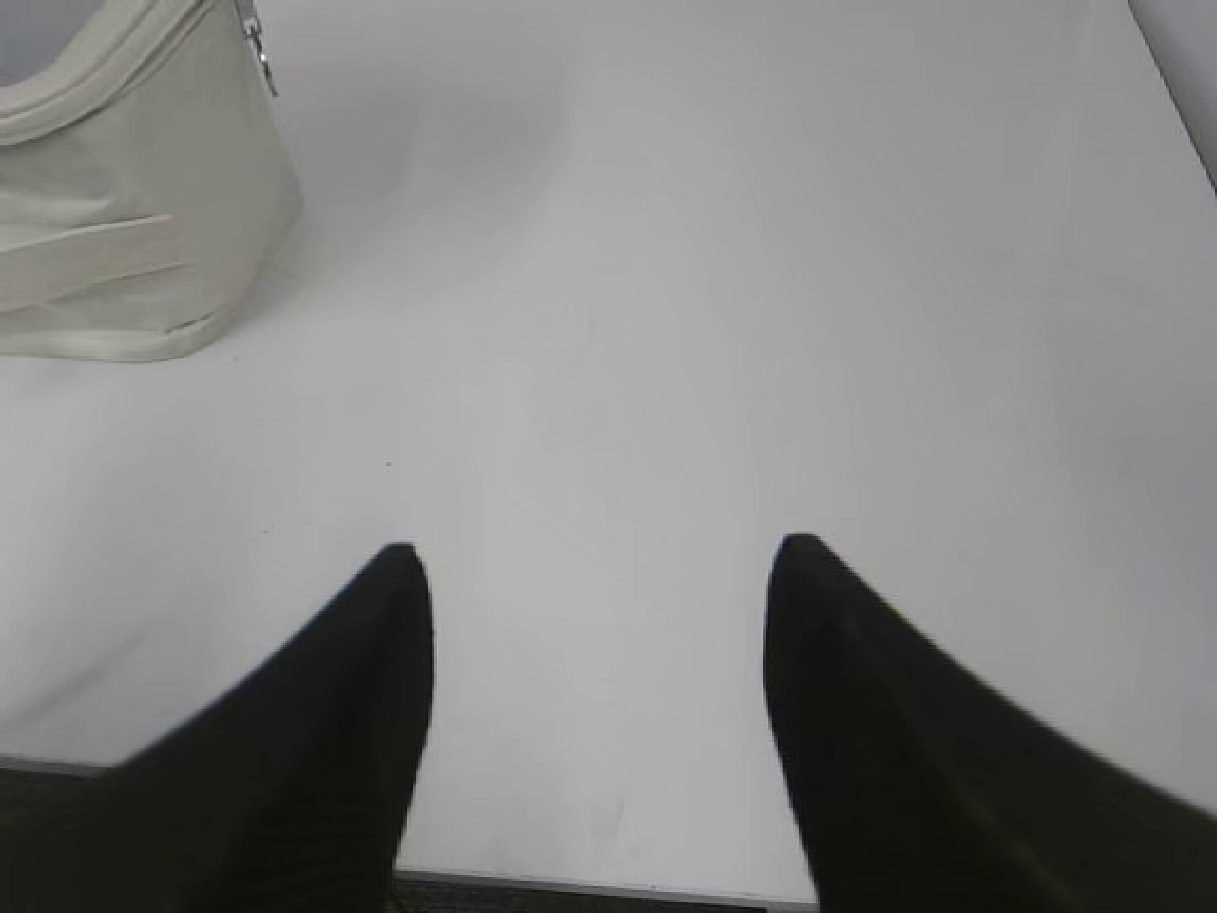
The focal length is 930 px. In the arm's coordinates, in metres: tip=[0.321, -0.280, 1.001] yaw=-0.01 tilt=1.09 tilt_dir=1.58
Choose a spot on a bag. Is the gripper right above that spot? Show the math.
Bag: at (115, 210)
Where the gripper would land: below the picture
Error right in the picture ≈ -0.182 m
Error up in the picture ≈ 0.231 m
Picture right, in the arm's axes = (cos(yaw), sin(yaw)) = (cos(-0.01), sin(-0.01)) = (1.000, -0.010)
Picture up, in the arm's axes = (-sin(yaw), cos(yaw)) = (0.010, 1.000)
Move = error right × picture right + error up × picture up = -0.182 × (1.000, -0.010) + 0.231 × (0.010, 1.000) = (-0.180, 0.233) m
Goal = tip + move = (0.321, -0.280) + (-0.180, 0.233) = (0.141, -0.047) m
Length of the move = √((-0.180)² + 0.233²) = 0.294 m
Lined up (within 0.02 m)? 0.294 ≥ 0.02, so no
